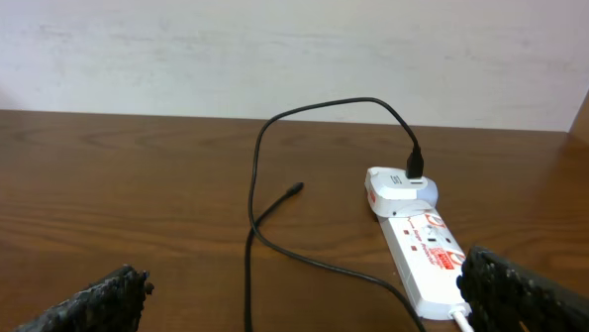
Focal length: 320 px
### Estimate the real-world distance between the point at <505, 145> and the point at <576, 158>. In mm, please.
approximately 100 millimeters

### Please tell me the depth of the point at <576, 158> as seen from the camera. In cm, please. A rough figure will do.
approximately 51 centimeters

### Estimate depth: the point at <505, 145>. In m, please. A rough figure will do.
approximately 0.54 meters

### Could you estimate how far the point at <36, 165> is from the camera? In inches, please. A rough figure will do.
approximately 17 inches

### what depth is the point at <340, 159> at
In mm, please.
approximately 480 millimeters

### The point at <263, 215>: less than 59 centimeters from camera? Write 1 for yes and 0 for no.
1

